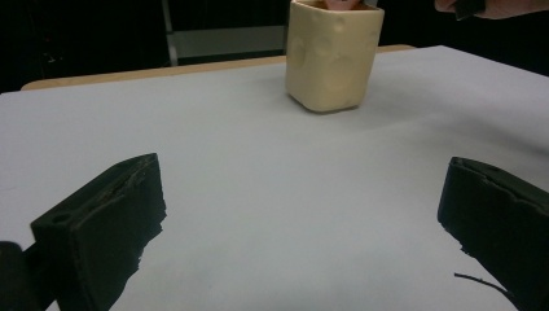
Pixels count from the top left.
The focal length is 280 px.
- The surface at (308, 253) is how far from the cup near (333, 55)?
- Straight line: 202 mm.
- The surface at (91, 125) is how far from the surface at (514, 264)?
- Straight line: 339 mm.
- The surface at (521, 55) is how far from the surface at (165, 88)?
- Straight line: 1029 mm.
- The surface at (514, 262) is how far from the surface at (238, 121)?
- Straight line: 271 mm.
